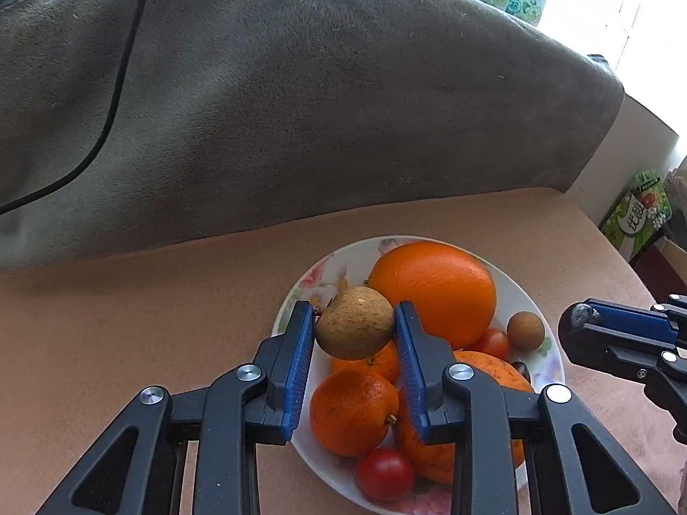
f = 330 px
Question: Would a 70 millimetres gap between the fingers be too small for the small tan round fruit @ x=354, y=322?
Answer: No

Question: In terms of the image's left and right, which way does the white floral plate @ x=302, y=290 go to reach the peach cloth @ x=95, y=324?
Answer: left

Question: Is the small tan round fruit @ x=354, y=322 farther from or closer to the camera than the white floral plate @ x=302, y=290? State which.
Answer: closer

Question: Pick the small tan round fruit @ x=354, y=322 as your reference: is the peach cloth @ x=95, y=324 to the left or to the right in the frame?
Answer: left

